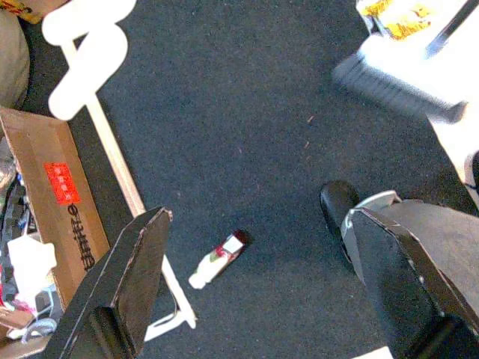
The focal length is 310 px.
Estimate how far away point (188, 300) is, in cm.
67.8
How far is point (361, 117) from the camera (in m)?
0.62
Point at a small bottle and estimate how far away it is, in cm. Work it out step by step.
Pixel: (219, 259)
Endpoints: (191, 285), (244, 233)
Size in the image = √((244 − 191)² + (285 − 233)²) = 74 px
Physical size ≈ 16.4 cm
Distance = focal length × physical size / size in the image = 310 × 16.4 / 74 = 68.7 cm
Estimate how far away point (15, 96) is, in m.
0.71
